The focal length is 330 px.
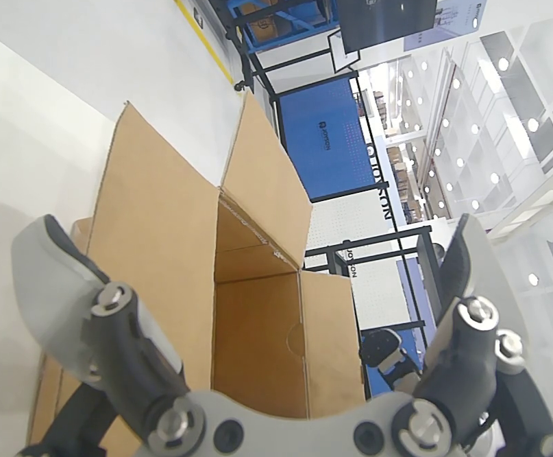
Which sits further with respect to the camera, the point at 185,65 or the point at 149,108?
the point at 185,65

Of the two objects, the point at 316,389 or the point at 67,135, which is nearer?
the point at 67,135

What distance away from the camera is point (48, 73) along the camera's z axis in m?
1.09

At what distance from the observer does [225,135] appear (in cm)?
243.4

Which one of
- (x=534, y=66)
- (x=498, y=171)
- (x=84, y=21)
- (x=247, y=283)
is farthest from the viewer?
(x=498, y=171)

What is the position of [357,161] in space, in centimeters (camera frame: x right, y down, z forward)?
(84.6, -69.8, 335.8)

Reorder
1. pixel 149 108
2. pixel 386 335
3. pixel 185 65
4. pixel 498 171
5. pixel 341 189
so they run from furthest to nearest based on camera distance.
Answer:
pixel 498 171
pixel 341 189
pixel 185 65
pixel 149 108
pixel 386 335

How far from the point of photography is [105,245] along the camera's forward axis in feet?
0.54

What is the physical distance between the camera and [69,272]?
0.09 m

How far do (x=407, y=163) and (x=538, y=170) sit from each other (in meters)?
1.89

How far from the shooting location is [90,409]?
0.09 metres

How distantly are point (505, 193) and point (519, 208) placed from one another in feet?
1.54

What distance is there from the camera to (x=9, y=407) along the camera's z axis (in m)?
0.25

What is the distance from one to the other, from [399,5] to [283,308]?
9.250ft

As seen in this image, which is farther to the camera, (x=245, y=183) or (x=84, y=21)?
(x=84, y=21)

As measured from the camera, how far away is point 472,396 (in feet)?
0.21

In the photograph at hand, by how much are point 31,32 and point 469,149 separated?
231.89 inches

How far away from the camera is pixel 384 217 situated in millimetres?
3132

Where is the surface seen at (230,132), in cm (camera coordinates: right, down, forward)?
(-35.9, -74.6, 254.9)

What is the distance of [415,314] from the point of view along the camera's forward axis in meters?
3.02

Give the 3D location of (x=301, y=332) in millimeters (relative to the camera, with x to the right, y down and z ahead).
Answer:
(39, 164, 530)

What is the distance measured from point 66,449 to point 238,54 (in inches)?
134.81

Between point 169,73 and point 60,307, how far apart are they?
6.664 ft
